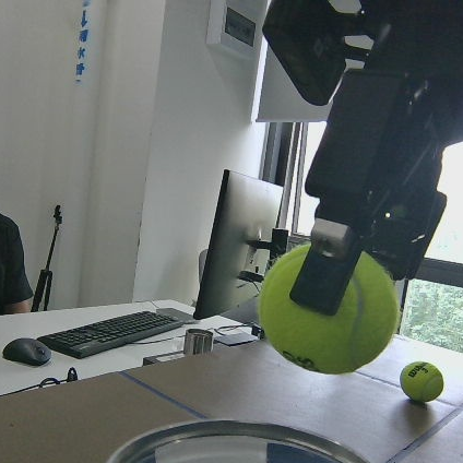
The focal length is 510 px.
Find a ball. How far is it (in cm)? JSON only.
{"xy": [420, 377], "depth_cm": 81.8}
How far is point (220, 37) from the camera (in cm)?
256.2
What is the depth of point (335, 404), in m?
0.782
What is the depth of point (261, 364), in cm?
92.9
